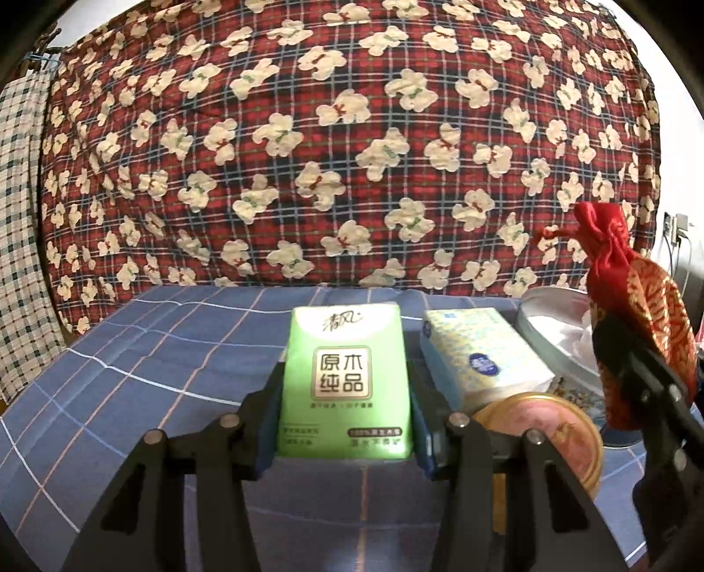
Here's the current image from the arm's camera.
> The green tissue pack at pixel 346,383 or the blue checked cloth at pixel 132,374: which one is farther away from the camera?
the blue checked cloth
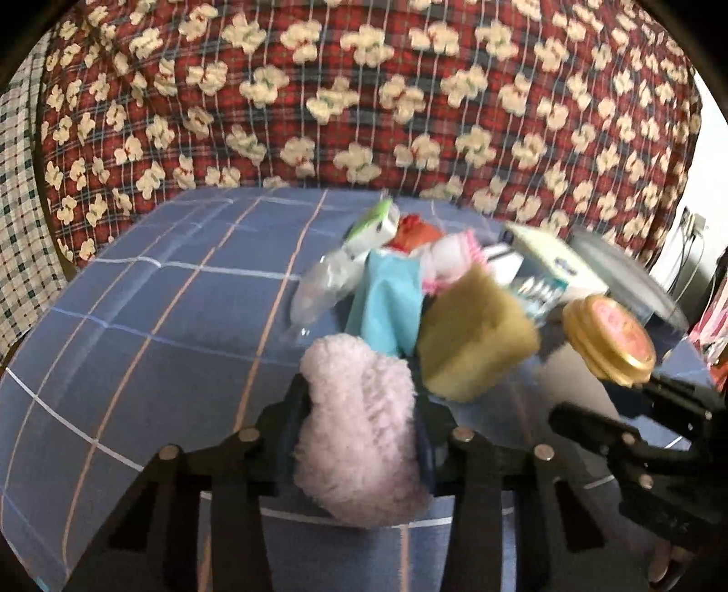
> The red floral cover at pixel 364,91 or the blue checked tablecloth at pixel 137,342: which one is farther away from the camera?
the red floral cover
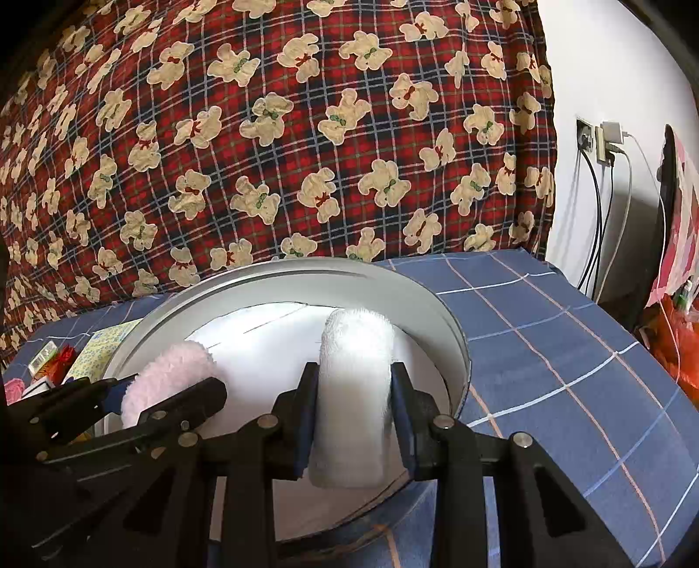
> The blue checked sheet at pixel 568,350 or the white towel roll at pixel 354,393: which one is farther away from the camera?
the blue checked sheet
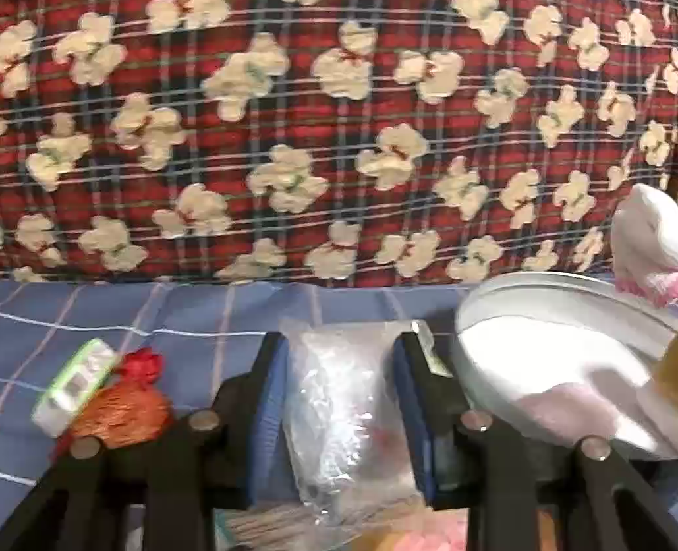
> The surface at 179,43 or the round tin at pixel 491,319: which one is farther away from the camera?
the round tin at pixel 491,319
